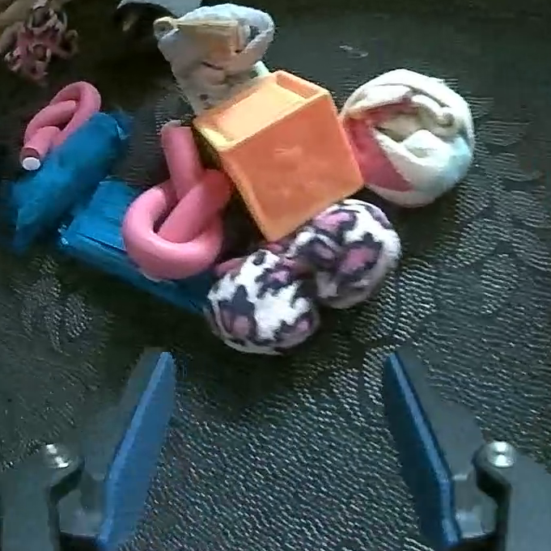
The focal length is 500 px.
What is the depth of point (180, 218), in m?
0.217
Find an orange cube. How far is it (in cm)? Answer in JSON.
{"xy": [279, 141], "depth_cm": 20.5}
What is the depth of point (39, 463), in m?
0.073
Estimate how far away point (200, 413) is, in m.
0.220
